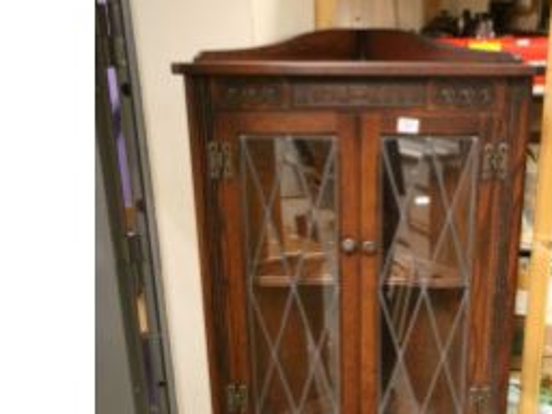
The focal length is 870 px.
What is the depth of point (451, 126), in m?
1.760
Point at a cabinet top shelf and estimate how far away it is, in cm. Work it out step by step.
Location: (359, 59)
Edge pixels: (177, 63), (531, 67)
Size in the image = sqrt((531 - 177)^2 + (67 - 63)^2) = 354 px
Real size ≈ 82.2 cm
Depth = focal length * real size / size in the image = 870 * 82.2 / 354 = 202.0 cm
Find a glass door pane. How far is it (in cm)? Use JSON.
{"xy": [292, 274], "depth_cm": 190.2}
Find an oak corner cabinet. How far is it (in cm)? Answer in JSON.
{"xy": [356, 322], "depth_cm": 190.6}
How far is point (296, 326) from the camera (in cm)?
194.1
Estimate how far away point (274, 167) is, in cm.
181.0
